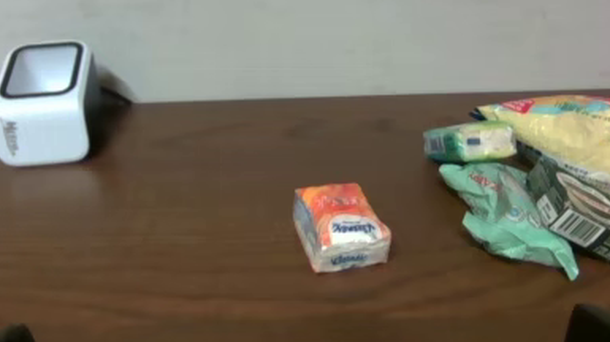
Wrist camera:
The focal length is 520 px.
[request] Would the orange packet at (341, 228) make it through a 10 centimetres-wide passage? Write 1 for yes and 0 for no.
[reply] 1
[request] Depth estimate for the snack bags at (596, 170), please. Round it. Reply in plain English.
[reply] Looks like 39 centimetres.
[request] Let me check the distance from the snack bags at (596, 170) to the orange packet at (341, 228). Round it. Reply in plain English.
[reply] Best guess: 21 centimetres.
